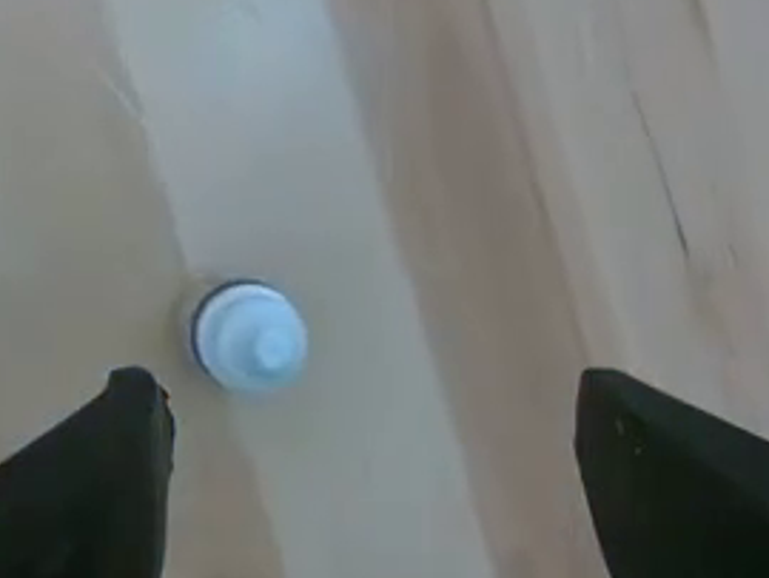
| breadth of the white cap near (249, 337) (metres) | 0.019 |
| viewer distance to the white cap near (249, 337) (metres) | 0.151 |
